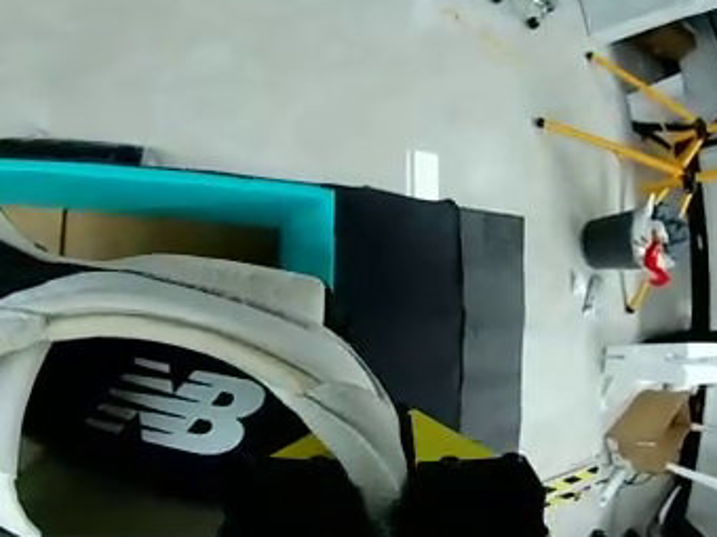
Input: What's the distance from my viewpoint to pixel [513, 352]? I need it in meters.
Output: approx. 0.529 meters
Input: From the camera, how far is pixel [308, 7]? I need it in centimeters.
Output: approx. 125.9 centimeters
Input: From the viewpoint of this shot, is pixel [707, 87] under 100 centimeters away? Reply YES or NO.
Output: NO
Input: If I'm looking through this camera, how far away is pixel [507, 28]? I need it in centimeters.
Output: approx. 159.0 centimeters
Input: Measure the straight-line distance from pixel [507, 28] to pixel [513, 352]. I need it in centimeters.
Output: approx. 159.7 centimeters
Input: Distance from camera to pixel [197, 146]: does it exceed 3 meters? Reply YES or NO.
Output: NO
